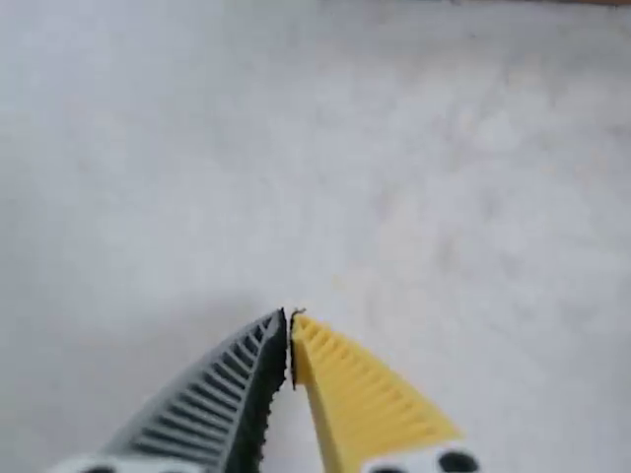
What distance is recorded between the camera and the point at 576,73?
15.7cm

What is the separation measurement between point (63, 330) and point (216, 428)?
0.282 ft

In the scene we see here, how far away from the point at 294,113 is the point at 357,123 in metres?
0.022

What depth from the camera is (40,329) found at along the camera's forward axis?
0.144 metres

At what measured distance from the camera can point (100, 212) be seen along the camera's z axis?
5.92 inches

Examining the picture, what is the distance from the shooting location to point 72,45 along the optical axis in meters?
0.161

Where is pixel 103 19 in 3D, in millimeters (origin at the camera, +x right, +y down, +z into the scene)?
(-78, -79, 163)

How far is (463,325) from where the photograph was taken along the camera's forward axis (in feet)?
0.464

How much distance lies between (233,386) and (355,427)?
0.027 metres

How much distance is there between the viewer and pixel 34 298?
5.73 inches

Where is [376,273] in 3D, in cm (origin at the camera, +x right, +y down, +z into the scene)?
(1.9, 1.2, 14.5)

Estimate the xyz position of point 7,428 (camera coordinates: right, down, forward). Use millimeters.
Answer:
(-96, 59, 137)

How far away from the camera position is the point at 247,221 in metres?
0.149

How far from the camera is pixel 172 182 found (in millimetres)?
152

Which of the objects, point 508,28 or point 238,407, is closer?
point 238,407

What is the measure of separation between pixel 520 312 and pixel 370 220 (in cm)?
5.6

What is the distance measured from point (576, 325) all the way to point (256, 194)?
111mm

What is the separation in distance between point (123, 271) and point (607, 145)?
6.62 inches

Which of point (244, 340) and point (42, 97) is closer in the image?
point (244, 340)

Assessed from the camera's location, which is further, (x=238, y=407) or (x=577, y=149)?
(x=577, y=149)

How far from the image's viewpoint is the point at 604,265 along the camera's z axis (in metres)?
0.145
